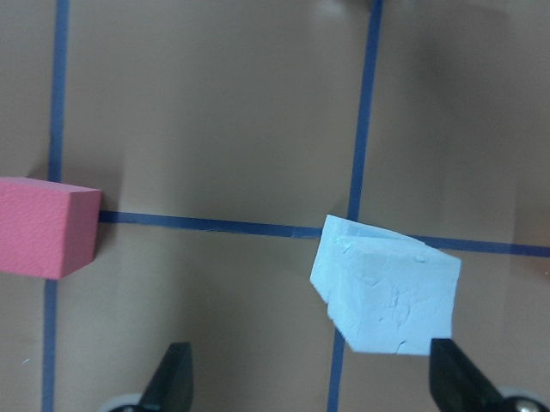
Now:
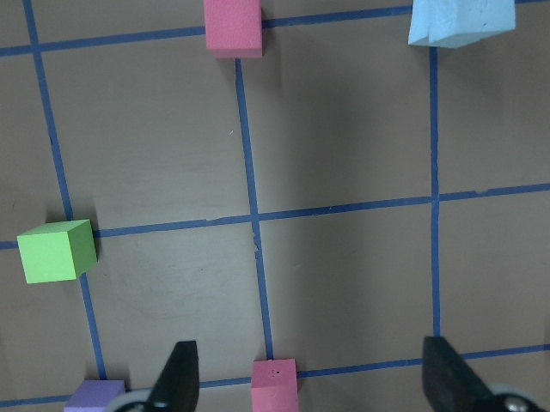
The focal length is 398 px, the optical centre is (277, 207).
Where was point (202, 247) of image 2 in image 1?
out of view
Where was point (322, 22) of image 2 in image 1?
[192, 229]
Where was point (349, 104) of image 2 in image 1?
[214, 347]
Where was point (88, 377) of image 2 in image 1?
out of view
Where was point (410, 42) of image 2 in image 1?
[313, 279]
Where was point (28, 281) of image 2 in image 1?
out of view
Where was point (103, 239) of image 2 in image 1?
out of view
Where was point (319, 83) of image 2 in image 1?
[174, 312]
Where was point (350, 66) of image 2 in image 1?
[223, 295]
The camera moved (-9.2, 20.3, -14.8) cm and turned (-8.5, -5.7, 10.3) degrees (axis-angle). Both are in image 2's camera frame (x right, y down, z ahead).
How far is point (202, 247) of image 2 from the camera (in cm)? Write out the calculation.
In image 1: out of view, so can't triangulate
Depth by eye ≈ 53.4 cm
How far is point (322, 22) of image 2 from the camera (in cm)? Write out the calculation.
In image 1: (192, 229)
Lens distortion: small
With the camera's turn undone = (192, 229) rotated by (8.5, 5.7, -10.3) degrees = (232, 181)
Disparity in y = 181 - 22 = 159 px
Pixels from centre = 181 - 207 = -26 px
Depth = (focal length * move down - pixels from centre * move ahead) / disparity = (398 * 20.3 - (-26) * (-14.8)) / 159 = (8079.4 - 384.8) / 159 = 7694.6 / 159 = 48.4 cm
